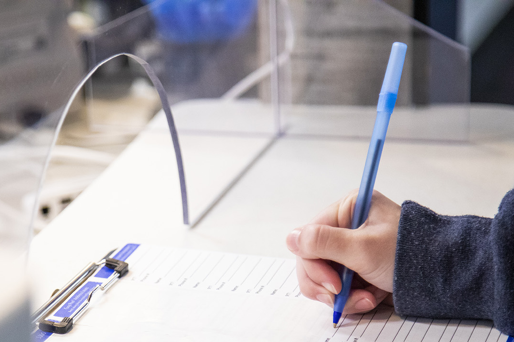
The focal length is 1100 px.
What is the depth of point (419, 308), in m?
0.59
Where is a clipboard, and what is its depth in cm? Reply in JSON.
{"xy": [235, 334], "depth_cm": 58.7}
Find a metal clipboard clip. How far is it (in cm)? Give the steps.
Pixel: (71, 289)
Endpoints: (39, 328), (121, 260)
Size in pixels = sqrt((121 - 39)**2 + (328 - 260)**2) = 107 px
Actual size ~ 6.0 cm
Depth = focal length * actual size / size in pixels = 1100 * 6.0 / 107 = 61.7 cm
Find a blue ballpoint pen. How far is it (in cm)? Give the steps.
Pixel: (373, 161)
Endpoints: (334, 325), (399, 42)
Size in pixels = sqrt((399 - 334)**2 + (325 - 42)**2) = 290 px
Actual size ~ 15.7 cm
Depth = focal length * actual size / size in pixels = 1100 * 15.7 / 290 = 59.6 cm
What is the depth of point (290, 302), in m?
0.62
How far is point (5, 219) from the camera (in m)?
0.51
